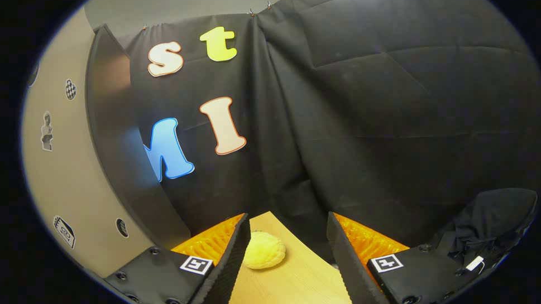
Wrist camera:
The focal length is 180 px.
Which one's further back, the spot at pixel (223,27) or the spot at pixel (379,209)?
the spot at pixel (223,27)

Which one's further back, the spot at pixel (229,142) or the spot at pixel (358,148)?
the spot at pixel (229,142)

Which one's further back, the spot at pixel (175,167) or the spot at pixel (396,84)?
the spot at pixel (175,167)

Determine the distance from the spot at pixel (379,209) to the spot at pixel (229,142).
0.772m

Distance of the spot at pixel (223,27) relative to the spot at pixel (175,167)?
0.925m

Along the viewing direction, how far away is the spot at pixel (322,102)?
0.699m

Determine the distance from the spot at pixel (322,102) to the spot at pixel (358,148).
0.266m

